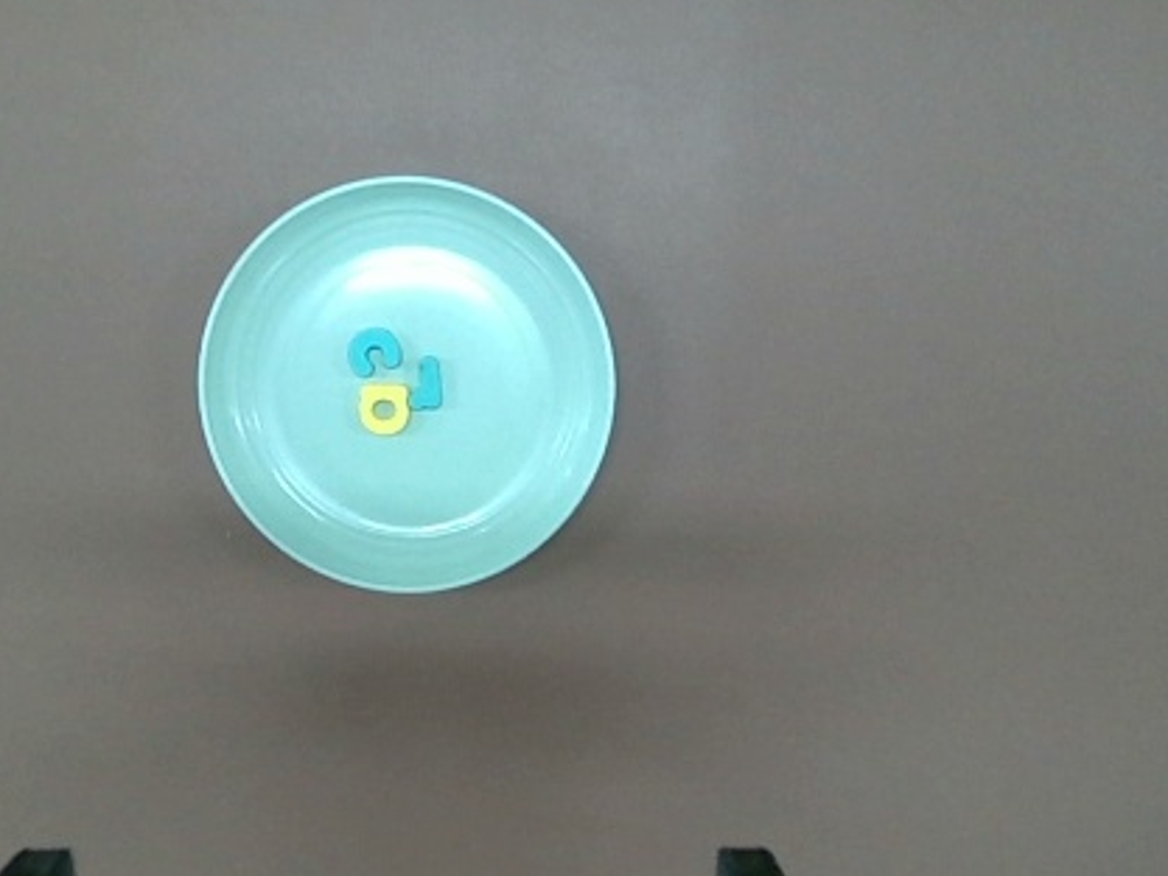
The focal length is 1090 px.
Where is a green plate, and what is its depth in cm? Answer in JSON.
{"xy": [407, 519], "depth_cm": 54.1}
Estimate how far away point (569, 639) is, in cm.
55.7
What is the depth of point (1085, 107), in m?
0.513
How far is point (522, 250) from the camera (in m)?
0.514
